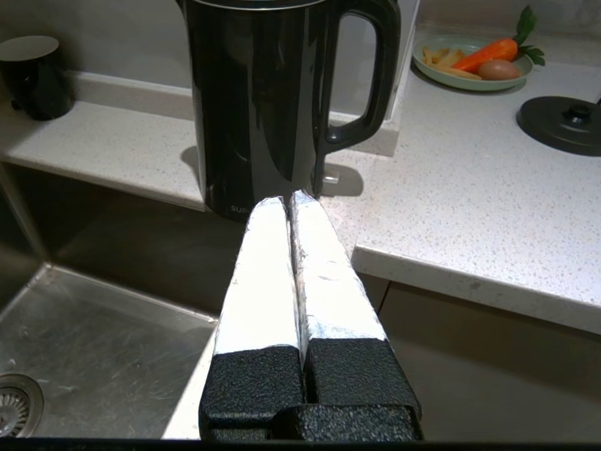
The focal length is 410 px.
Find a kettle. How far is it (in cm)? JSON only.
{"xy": [255, 107], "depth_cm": 36.0}
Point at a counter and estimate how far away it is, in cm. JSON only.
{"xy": [474, 188], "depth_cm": 49.6}
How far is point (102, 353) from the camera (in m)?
0.580
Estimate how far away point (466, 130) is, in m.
0.586
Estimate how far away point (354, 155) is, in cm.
54.3
